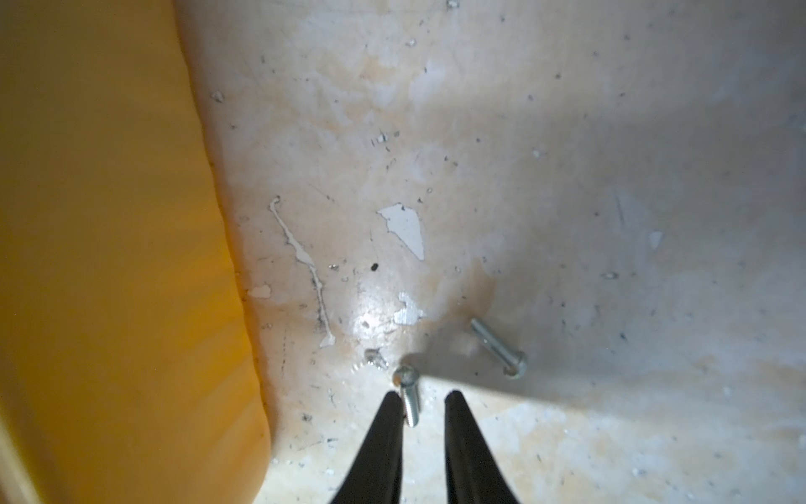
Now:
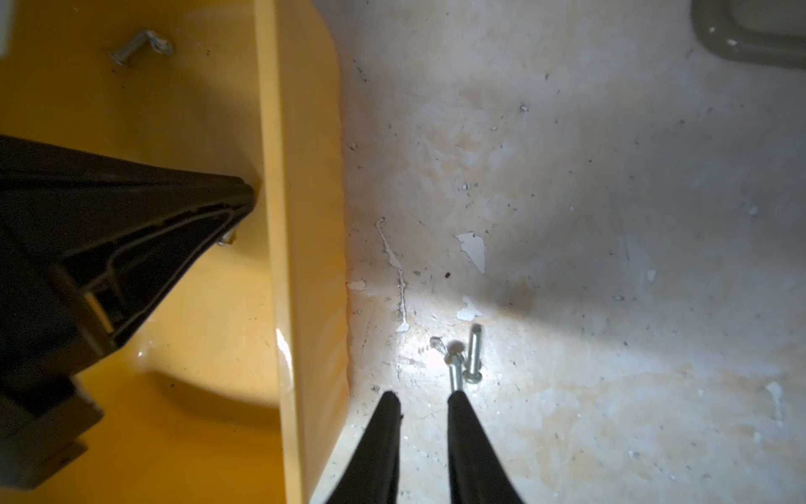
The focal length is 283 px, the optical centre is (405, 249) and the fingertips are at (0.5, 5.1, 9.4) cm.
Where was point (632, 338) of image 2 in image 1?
[632, 328]
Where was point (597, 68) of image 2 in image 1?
out of view
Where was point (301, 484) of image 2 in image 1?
out of view
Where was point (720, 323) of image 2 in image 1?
[755, 297]
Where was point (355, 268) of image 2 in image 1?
[254, 270]
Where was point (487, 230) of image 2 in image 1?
[420, 198]
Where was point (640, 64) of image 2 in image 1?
out of view
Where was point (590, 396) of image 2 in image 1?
[579, 406]
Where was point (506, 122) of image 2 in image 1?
[427, 30]
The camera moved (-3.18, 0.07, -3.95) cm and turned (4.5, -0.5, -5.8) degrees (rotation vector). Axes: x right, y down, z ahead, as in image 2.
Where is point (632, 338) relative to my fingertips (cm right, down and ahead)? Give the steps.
Same point in image 1: (632, 328)
Lens distortion: small
Without the rotation = (632, 328) rotated by (-4.5, 0.5, 5.8) degrees = (632, 377)
Shift in y = 377 - 338 = 39 px
Pixels from centre = 377 - 249 = 128 px
Depth = (focal length * move down - pixels from centre * move ahead) / shift = (283 * 0.07 - 128 * (-3.95)) / 39 = (19.81 - (-505.6)) / 39 = 525.41 / 39 = 13.5 cm
Right of the camera ~ 10.8 cm
Down from the camera ~ 4.0 cm
From the fingertips = (right, down, depth) - fingertips = (10.8, 4.0, 13.5) - (0.5, 5.1, 9.4) = (10.3, -1.1, 4.1) cm
Between the fingers? no
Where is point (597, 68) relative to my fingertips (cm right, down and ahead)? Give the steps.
Same point in image 1: out of view, so can't triangulate
Depth by eye ~ 11.8 cm
Right of the camera ~ 8.0 cm
Down from the camera ~ -7.0 cm
From the fingertips = (right, down, depth) - fingertips = (8.0, -7.0, 11.8) - (0.5, 5.1, 9.4) = (7.5, -12.1, 2.4) cm
Between the fingers? no
